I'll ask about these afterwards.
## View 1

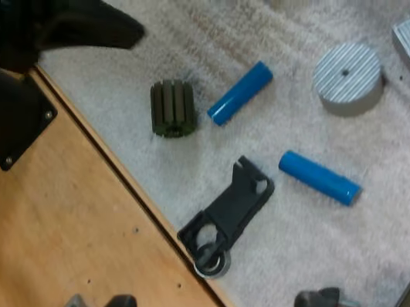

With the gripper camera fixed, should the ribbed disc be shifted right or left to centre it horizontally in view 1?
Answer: Left
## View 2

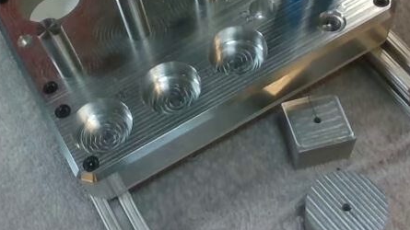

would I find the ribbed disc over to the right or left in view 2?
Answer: Right
